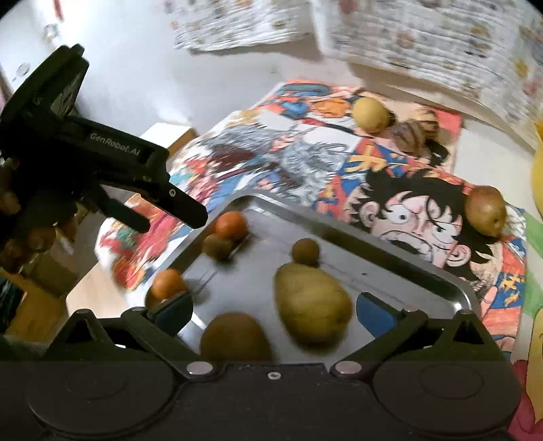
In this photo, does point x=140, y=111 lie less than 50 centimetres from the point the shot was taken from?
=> Nope.
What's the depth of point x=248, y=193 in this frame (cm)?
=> Approx. 30.6 centimetres.
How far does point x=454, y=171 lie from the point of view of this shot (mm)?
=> Approx. 277 millimetres.
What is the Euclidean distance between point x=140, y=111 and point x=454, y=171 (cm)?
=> Approx. 157.2 centimetres.
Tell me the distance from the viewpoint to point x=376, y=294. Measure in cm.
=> Approx. 21.4 centimetres.
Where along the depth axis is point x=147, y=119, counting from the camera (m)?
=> Approx. 1.261 metres.
